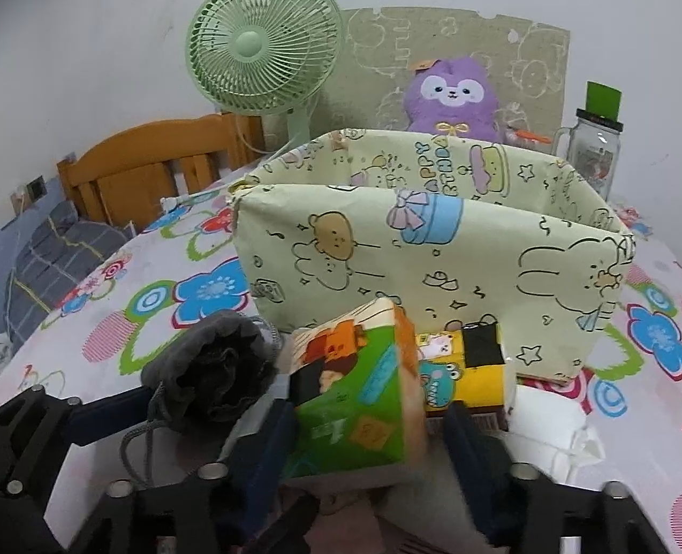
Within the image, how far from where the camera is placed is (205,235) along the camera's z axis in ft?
1.15

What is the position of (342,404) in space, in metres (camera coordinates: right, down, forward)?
(0.000, 0.043, 0.106)

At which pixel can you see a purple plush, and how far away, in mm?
(452,96), 402 mm

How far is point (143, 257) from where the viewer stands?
330mm

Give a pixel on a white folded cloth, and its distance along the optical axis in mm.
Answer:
[548,428], 111 mm

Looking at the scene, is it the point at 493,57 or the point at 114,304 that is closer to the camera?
the point at 114,304

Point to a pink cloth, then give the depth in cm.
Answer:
(345, 535), 9.9 cm

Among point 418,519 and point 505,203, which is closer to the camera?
point 418,519

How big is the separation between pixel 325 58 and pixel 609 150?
39.1 cm

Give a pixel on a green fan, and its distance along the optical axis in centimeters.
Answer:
(264, 48), 32.8 centimeters

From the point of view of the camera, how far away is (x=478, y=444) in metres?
0.08

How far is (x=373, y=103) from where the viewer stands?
0.54 meters

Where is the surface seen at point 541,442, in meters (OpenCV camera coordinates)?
(0.084, 0.067, 0.106)

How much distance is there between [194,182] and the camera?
0.73 metres

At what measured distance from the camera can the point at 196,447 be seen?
146 millimetres

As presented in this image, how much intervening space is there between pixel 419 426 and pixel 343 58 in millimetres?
606

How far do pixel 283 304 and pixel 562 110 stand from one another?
55.2cm

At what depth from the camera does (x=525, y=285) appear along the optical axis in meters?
0.13

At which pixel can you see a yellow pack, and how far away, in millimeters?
(462, 380), 121 millimeters

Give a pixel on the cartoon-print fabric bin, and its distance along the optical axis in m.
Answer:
(425, 257), 0.134 m

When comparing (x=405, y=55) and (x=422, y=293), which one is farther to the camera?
(x=405, y=55)

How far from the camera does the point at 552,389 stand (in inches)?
6.01

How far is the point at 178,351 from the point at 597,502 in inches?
6.54
